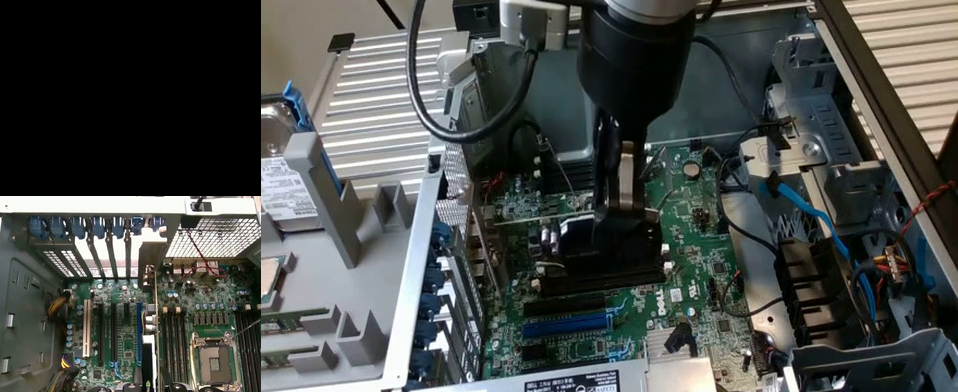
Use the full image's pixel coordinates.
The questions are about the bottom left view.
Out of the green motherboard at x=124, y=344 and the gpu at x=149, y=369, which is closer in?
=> The gpu, it seems.
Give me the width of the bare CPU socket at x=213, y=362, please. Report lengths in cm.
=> I'd put it at 5 centimeters.
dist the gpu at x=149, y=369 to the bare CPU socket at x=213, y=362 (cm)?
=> Straight line: 20 centimeters.
